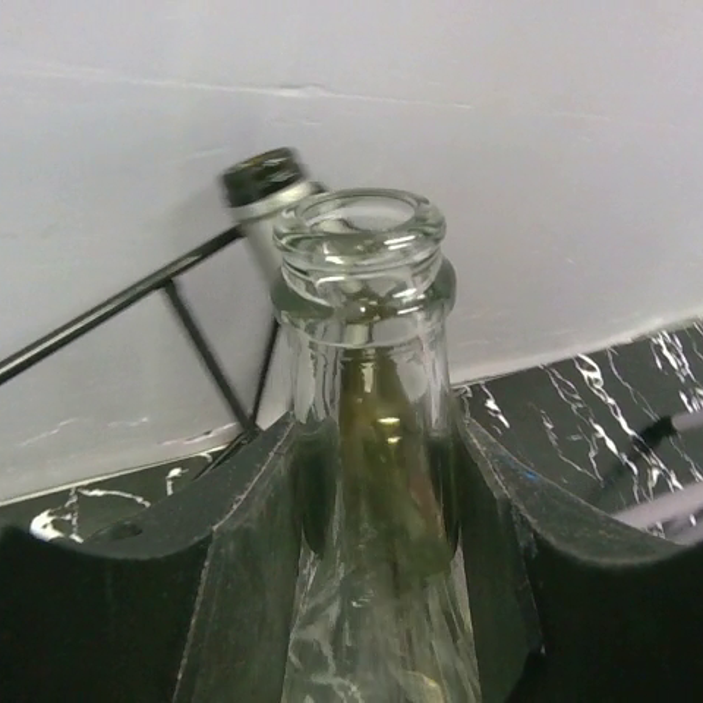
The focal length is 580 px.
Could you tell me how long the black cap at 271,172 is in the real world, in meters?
0.025 m
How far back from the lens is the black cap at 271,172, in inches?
7.1 in
